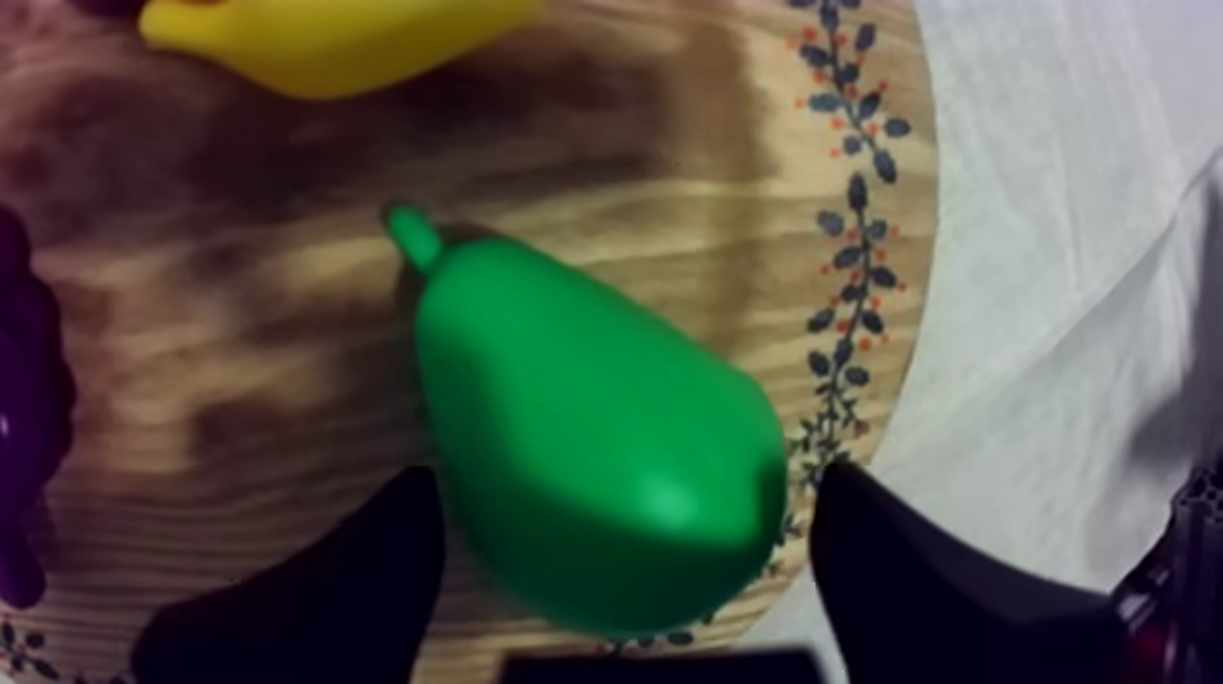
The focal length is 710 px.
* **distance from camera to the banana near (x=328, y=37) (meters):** 0.108
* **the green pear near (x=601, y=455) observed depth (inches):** 4.4
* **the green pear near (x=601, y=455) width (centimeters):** 7.5
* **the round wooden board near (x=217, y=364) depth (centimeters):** 14.5
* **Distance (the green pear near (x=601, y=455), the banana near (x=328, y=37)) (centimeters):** 8.6
